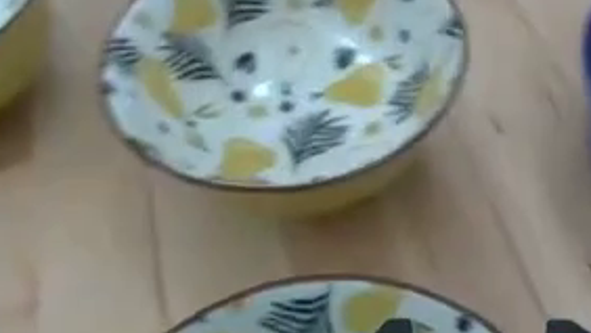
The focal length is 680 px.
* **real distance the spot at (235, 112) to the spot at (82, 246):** 2.9 inches
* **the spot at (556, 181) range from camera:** 9.6 inches
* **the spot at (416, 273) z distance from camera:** 9.0 inches
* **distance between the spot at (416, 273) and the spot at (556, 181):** 2.6 inches
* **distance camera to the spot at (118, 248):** 10.1 inches
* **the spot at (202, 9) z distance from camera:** 10.5 inches
